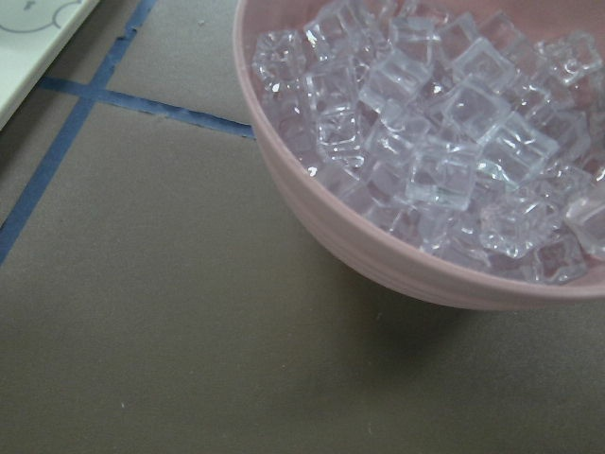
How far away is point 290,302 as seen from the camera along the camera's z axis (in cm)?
21.7

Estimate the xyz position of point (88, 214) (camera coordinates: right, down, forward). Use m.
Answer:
(-0.110, -0.008, 0.225)

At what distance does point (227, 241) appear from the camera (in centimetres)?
22.7

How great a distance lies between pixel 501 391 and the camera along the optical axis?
209 millimetres

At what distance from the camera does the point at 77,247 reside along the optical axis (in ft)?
0.711

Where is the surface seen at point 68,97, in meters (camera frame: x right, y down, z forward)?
(-0.137, -0.077, 0.256)

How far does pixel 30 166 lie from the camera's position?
23.3 cm

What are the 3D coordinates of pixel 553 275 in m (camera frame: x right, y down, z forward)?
(0.103, 0.019, 0.181)

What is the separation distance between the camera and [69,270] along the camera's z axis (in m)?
0.211

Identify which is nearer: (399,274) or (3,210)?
(399,274)

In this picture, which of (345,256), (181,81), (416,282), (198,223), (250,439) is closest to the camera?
(416,282)

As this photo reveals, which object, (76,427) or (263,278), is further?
(263,278)

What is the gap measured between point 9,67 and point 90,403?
0.199 metres

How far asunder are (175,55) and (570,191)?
9.33 inches

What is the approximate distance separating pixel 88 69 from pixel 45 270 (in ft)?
0.427

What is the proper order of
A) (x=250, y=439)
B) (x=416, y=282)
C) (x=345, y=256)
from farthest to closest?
(x=250, y=439) > (x=345, y=256) > (x=416, y=282)

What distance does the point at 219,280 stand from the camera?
0.714 ft

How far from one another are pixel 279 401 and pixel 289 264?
6.6 cm

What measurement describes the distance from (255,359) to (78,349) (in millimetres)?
79

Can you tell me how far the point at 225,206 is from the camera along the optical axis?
0.775 ft

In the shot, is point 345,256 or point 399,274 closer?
point 399,274

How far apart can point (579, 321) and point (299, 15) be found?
208mm

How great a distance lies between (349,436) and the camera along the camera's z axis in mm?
193
